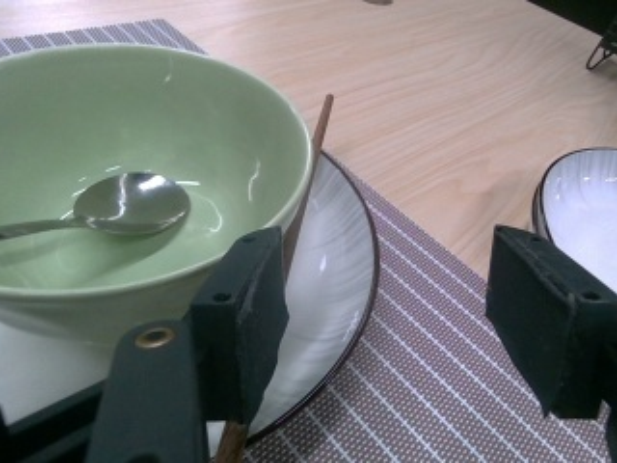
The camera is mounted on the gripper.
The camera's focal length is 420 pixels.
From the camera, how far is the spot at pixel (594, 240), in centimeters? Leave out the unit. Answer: 22.7
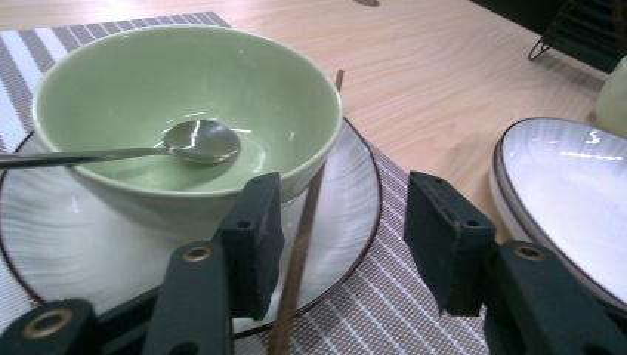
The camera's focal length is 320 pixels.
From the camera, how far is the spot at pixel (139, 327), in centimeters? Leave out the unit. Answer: 6.3
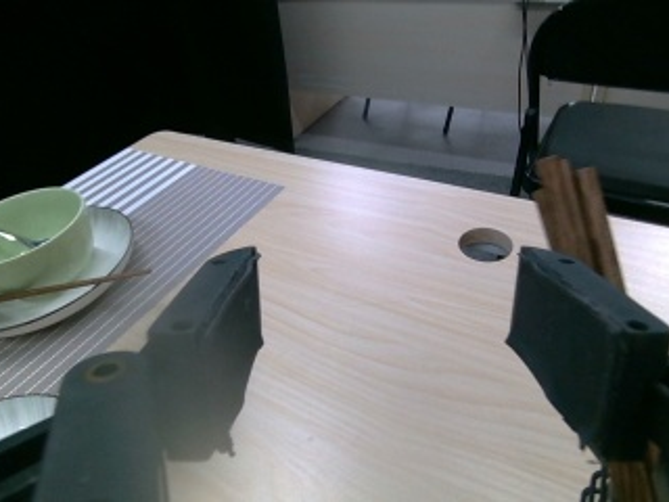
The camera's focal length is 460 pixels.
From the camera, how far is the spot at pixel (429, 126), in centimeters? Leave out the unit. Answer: 202.7
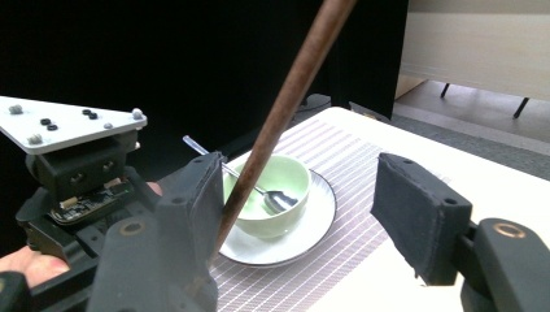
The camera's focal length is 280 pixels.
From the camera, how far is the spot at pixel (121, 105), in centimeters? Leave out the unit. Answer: 109.3
